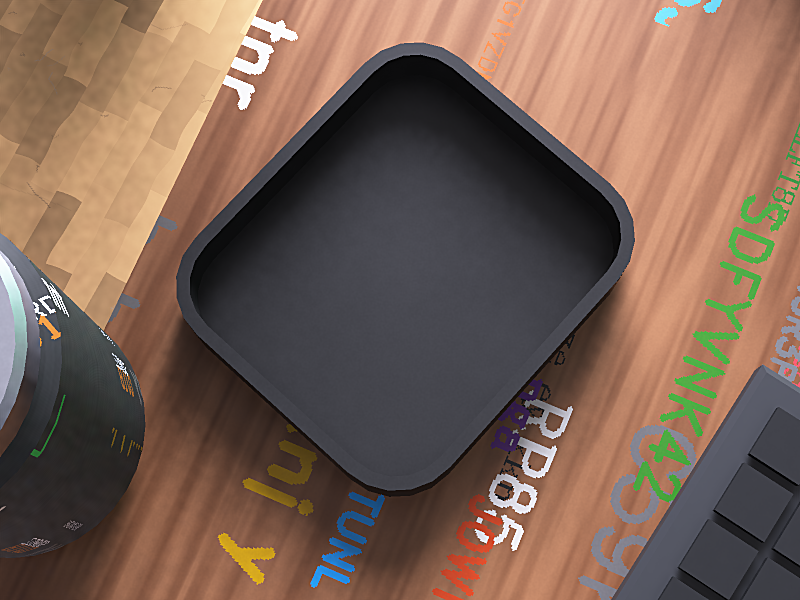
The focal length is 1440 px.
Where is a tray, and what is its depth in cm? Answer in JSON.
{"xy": [405, 267], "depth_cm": 43.2}
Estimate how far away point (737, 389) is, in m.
0.426
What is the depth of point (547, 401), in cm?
42.6
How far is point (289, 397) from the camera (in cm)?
42.4
